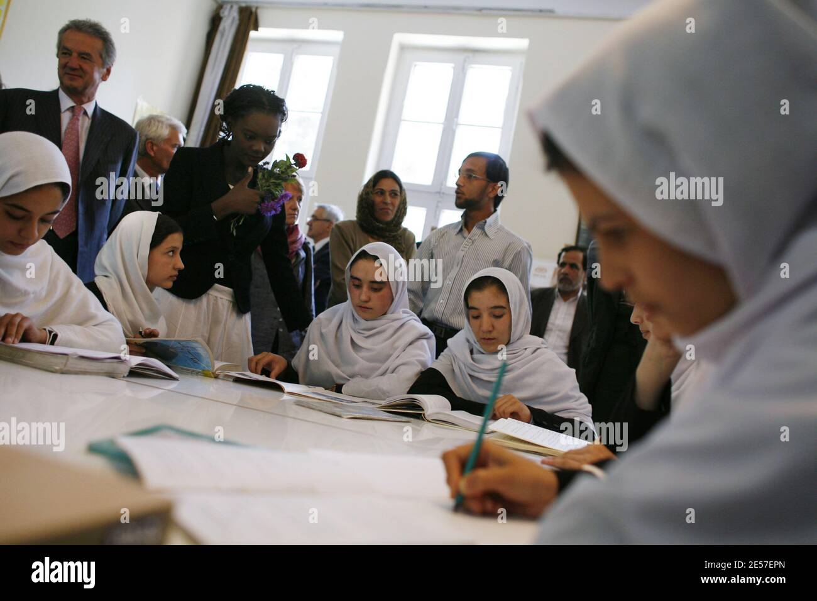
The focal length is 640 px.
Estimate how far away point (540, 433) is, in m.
1.643
